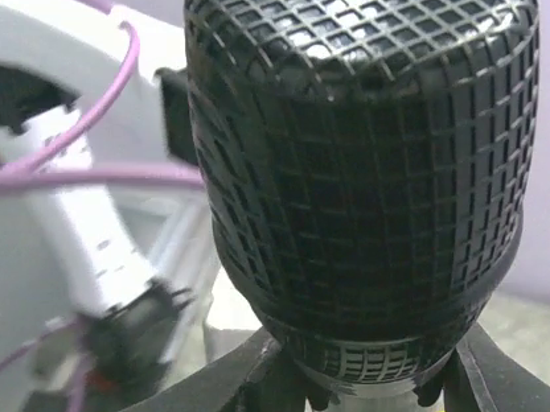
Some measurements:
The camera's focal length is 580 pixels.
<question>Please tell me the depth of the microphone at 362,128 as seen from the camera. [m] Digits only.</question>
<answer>0.063</answer>
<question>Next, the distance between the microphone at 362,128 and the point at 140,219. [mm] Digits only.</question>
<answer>860</answer>
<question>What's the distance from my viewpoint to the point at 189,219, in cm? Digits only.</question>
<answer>90.9</answer>
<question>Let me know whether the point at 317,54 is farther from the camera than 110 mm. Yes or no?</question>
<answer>No.</answer>
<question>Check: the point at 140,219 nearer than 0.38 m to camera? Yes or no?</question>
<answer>No.</answer>
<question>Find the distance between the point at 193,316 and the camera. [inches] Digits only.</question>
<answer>31.0</answer>
